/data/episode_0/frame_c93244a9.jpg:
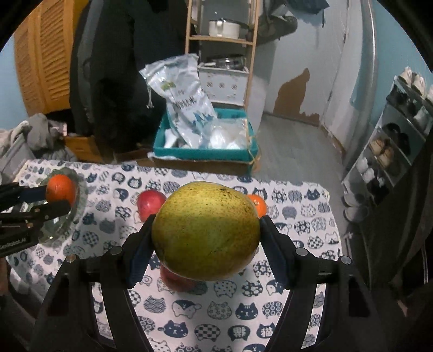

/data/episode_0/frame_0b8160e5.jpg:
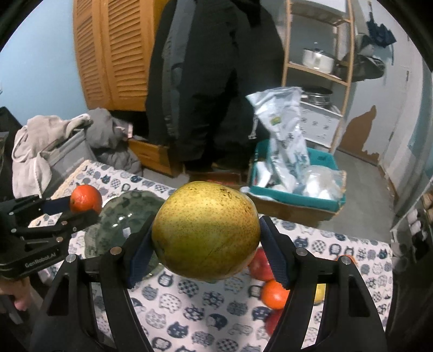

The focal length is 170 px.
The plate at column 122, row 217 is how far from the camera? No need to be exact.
41 cm
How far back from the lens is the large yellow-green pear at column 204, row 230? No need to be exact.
9 cm
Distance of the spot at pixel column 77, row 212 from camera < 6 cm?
no
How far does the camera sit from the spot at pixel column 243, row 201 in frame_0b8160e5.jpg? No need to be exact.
10 cm
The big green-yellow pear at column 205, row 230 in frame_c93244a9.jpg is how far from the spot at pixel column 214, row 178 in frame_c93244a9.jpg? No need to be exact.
32 cm
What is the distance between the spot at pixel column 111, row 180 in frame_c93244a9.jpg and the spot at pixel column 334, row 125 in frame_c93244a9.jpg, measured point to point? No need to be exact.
187 cm
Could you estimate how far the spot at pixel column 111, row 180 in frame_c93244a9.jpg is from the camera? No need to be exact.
37 cm
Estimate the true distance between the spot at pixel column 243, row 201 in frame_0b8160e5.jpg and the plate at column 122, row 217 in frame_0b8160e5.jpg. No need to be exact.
42 cm
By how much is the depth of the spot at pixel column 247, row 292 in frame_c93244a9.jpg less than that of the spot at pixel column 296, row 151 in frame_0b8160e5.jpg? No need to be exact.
30 cm
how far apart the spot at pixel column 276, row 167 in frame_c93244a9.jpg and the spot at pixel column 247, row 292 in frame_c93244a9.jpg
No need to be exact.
91 cm
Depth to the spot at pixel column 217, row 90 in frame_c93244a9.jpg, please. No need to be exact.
68 cm
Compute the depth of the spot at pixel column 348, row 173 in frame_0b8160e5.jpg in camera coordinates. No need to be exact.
105 cm
